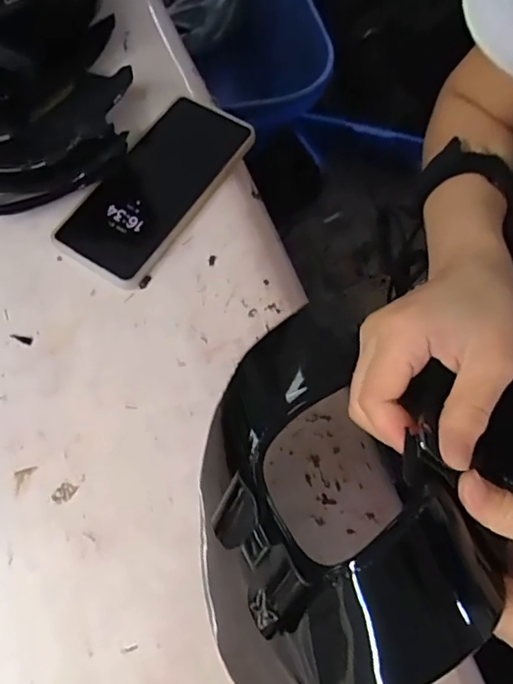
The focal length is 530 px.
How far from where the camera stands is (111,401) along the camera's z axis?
1.141 feet

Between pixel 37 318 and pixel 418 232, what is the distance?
38.8 cm

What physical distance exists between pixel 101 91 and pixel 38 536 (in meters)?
0.323

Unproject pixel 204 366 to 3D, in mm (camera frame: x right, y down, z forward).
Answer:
(-35, 16, 354)

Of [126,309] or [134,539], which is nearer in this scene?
[134,539]

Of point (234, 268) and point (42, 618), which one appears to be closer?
point (42, 618)

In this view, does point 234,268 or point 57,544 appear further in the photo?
point 234,268

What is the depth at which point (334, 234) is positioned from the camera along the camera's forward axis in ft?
3.853

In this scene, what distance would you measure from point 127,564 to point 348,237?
0.979 meters

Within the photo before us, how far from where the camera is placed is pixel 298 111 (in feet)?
2.419

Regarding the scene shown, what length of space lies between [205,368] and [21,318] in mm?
137

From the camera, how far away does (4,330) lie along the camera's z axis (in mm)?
368

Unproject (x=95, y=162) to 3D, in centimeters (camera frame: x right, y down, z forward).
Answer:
(-11.0, -12.3, 36.3)

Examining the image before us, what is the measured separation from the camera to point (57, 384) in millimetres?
353

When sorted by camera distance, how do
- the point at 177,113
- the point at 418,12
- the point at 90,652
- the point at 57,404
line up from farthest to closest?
the point at 418,12
the point at 177,113
the point at 57,404
the point at 90,652

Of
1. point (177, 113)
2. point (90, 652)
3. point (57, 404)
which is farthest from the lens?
point (177, 113)

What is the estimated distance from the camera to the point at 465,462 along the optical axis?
225 mm

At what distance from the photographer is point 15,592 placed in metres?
0.305

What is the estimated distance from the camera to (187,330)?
1.193ft

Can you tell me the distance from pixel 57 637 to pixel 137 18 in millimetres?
491

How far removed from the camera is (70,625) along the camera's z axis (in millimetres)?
297

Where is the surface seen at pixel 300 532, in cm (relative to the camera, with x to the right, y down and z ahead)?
(2.5, 11.1, 30.9)

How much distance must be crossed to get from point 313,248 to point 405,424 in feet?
3.190
